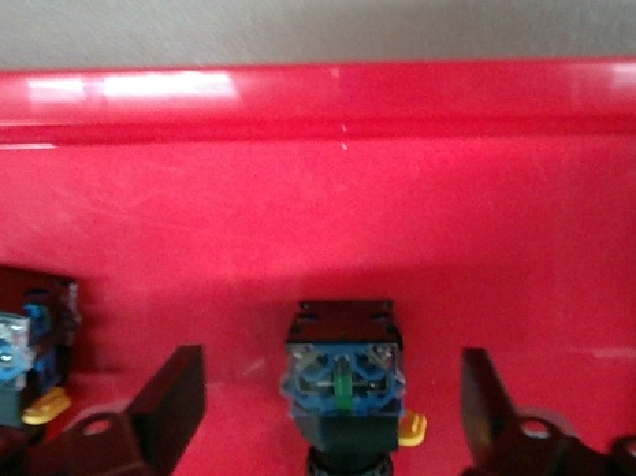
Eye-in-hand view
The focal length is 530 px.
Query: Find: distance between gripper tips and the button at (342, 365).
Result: The button at (342, 365) is 1.5cm away.
